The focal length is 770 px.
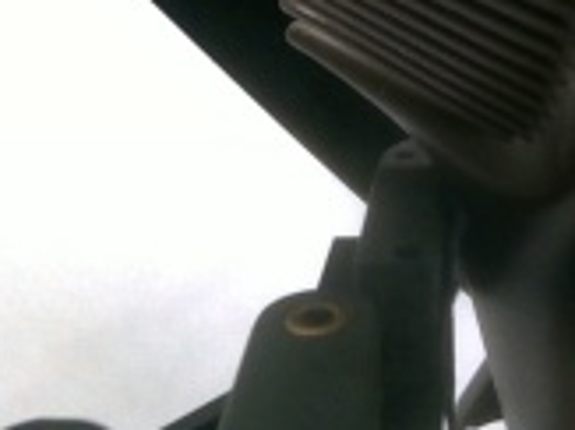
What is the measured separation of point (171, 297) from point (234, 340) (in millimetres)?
29

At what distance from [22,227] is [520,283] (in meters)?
0.232

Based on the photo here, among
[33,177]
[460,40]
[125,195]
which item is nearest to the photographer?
[460,40]

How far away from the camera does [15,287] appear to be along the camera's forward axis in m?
0.268

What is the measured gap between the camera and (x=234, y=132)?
0.451 metres

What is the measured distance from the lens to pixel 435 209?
0.088 meters

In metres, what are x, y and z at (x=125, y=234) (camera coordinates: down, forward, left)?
(0.007, 0.322, 0.061)

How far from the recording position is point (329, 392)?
0.213 ft

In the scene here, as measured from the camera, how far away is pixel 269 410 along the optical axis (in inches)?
2.52

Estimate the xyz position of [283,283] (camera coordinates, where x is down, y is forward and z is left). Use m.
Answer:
(0.031, 0.361, 0.000)

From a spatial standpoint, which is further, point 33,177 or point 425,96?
point 33,177

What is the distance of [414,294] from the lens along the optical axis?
0.079 m

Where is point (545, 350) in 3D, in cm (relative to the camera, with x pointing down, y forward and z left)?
(1.8, 10.0, -3.4)

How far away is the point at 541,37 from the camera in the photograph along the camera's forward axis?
0.212 feet

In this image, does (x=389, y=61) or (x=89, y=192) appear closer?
(x=389, y=61)

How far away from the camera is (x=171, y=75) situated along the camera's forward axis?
17.93 inches

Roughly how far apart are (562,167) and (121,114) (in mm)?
338

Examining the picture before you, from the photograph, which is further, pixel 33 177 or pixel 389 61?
pixel 33 177

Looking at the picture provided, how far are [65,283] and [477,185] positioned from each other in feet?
0.724

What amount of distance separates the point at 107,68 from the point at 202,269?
0.459 feet

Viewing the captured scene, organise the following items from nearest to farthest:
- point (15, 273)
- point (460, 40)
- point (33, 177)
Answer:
point (460, 40)
point (15, 273)
point (33, 177)

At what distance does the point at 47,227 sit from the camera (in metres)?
0.299
